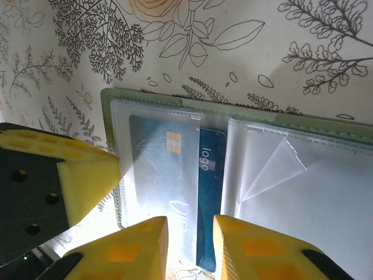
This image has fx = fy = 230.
(1) Is the grey-green card holder @ x=108, y=104 nearer than 8 centimetres to the camera or not? (Y/N)
Solution: N
(2) Relative to the camera, is the surface at x=58, y=44 farther off than the blue credit card @ x=209, y=192? (Y/N)
Solution: Y
(3) Please report the distance between the lens and the surface at x=58, y=11. (in cm) A rough figure will do. Say it as you would aloud.
Solution: fourteen centimetres
